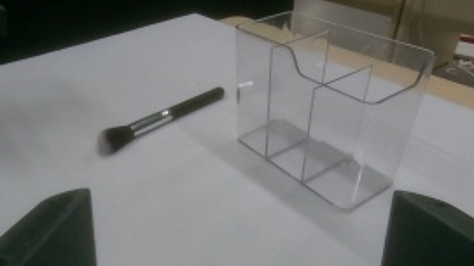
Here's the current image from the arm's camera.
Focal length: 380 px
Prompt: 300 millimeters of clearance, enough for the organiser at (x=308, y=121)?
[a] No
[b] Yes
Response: b

